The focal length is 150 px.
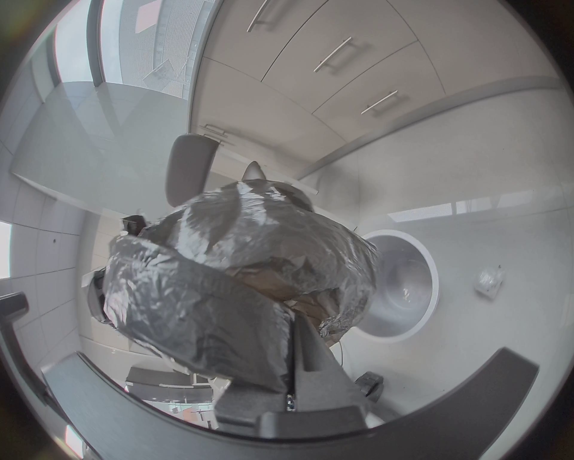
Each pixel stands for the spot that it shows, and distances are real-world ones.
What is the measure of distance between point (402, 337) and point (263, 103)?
779 mm

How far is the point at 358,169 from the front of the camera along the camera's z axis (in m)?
0.673

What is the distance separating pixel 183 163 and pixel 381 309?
0.941 meters

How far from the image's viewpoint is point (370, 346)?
1.399 feet

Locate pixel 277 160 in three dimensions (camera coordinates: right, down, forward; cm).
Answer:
(-6.4, -40.2, 83.3)

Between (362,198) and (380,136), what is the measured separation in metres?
0.323

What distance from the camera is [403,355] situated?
32.5cm

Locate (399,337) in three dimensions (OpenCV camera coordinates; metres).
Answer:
(0.203, 0.194, 0.207)

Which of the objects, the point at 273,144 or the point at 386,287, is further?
the point at 273,144

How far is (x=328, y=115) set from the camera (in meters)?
0.493

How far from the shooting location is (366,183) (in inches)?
24.51

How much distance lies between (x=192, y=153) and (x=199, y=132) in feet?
0.543

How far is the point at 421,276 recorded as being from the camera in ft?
1.155

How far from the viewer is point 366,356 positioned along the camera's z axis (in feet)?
1.376

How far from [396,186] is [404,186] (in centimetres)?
3.1

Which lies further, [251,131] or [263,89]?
[251,131]

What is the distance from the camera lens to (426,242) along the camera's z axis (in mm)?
375

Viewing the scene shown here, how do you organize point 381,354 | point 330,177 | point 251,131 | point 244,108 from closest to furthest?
point 381,354 < point 244,108 < point 251,131 < point 330,177

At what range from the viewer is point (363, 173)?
647mm

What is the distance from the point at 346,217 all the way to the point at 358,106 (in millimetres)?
456

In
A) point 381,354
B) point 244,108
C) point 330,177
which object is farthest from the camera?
point 330,177

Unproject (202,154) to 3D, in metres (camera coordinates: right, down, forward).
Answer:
(-0.378, -0.335, 0.579)
